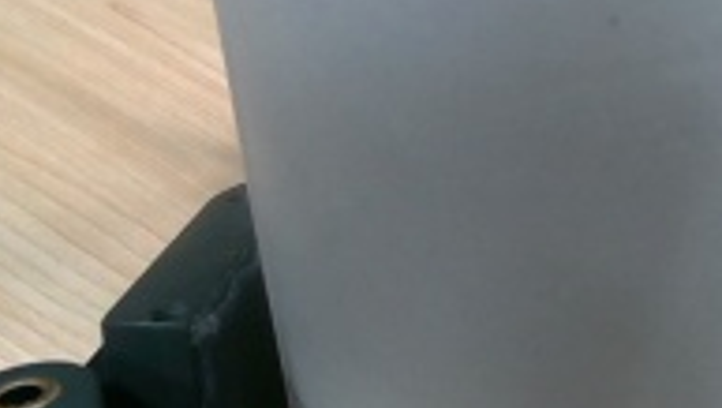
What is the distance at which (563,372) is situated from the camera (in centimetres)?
5.7

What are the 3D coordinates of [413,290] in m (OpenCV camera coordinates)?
(0.004, 0.006, 0.059)

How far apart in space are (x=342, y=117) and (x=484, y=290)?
0.60 inches

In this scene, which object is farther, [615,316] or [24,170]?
[24,170]

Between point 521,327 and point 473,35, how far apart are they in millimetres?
21

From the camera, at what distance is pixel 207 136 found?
317 mm

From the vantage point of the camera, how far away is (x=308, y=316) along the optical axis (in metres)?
0.069

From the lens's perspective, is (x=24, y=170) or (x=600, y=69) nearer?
(x=600, y=69)

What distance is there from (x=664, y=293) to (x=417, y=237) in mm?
17

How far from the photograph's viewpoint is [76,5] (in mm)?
386

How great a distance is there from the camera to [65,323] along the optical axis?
242 mm

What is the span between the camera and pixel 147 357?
0.074 metres

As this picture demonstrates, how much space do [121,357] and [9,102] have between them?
0.898 feet

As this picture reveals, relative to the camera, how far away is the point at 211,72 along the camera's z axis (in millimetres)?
354

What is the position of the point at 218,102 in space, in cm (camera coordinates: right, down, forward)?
(-5.4, -4.0, 33.6)

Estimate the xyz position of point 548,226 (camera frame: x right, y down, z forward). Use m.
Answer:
(0.012, 0.001, 0.052)

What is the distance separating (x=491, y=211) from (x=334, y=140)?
12 mm

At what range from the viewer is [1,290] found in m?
0.250

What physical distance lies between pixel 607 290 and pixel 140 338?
0.134 feet

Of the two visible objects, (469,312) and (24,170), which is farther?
(24,170)

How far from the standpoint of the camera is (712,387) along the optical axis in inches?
2.24
